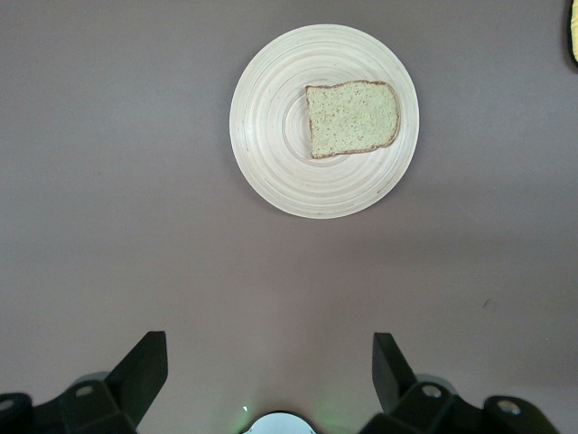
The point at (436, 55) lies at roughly 566 mm from the camera.
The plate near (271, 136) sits 590 mm from the camera.
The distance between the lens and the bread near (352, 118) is 558 mm.
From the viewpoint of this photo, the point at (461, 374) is 681 mm away.
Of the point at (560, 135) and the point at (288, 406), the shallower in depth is the point at (560, 135).
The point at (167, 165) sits 624 mm from the camera.
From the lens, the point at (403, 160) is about 562 mm away.
